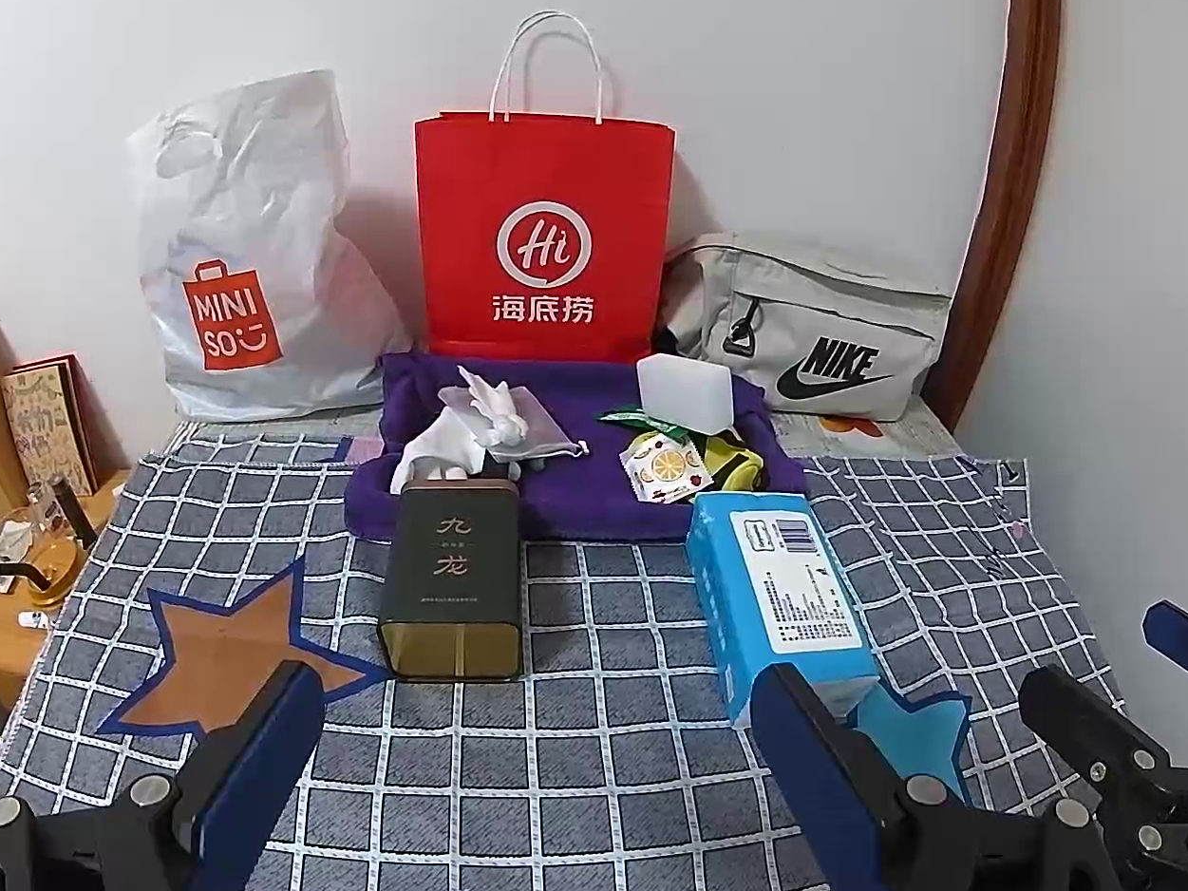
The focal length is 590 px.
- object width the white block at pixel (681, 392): 2.1 in
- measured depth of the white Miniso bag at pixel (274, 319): 17.3 in
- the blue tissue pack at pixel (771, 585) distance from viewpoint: 13.3 in
